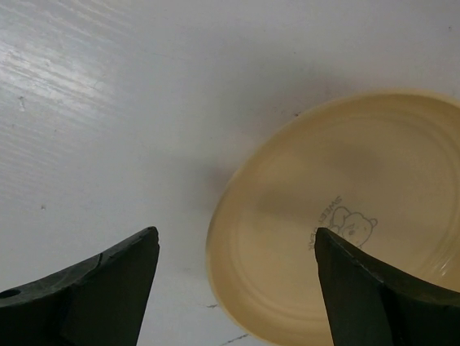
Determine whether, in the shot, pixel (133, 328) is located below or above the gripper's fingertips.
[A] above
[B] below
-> [B] below
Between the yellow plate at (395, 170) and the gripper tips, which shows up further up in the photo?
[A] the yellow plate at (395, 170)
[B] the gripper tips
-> [A] the yellow plate at (395, 170)
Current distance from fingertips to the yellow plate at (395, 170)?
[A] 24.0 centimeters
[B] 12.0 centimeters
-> [B] 12.0 centimeters
